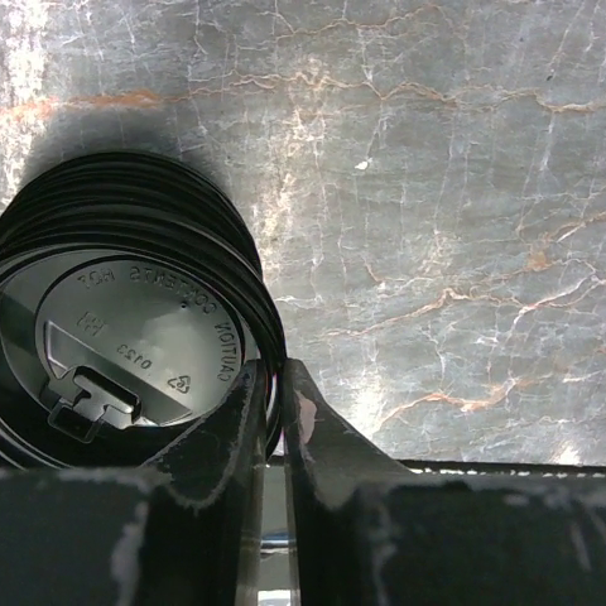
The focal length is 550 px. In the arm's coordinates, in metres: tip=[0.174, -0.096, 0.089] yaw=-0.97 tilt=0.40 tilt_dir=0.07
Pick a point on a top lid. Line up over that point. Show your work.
Top lid: pixel (134, 341)
Going straight down, the gripper lands at: (264, 348)
Gap right in the picture ≈ -0.036 m
Gap up in the picture ≈ 0.002 m
Picture right, in the arm's axes = (cos(yaw), sin(yaw)) = (cos(-0.97), sin(-0.97)) = (0.565, -0.825)
Picture up, in the arm's axes = (-sin(yaw), cos(yaw)) = (0.825, 0.565)
Move = gap right * picture right + gap up * picture up = -0.036 * (0.565, -0.825) + 0.002 * (0.825, 0.565) = (-0.019, 0.031) m
Goal = tip + move = (0.174, -0.096) + (-0.019, 0.031) = (0.155, -0.065) m
Length of the move = sqrt((-0.019)^2 + 0.031^2) = 0.036 m
Lined up before moving (within 0.02 m)? 0.036 >= 0.02, so no
